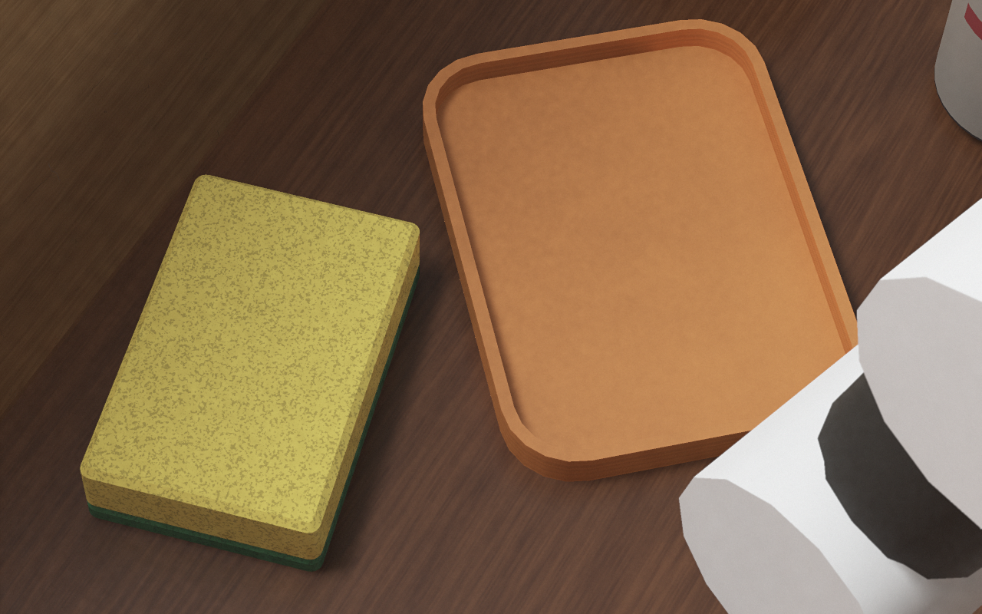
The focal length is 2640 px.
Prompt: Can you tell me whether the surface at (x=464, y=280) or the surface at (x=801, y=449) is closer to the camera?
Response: the surface at (x=801, y=449)

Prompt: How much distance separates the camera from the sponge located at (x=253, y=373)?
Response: 70.6 cm

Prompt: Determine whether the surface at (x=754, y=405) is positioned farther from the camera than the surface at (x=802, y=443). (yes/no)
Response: yes

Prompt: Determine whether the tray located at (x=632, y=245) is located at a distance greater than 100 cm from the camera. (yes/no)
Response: no

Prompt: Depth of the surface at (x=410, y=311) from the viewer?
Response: 74.8 cm

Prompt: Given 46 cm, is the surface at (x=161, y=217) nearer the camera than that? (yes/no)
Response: no

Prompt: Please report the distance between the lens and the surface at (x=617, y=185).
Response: 76.9 cm

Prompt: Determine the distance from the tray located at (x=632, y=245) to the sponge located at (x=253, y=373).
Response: 12.2 cm

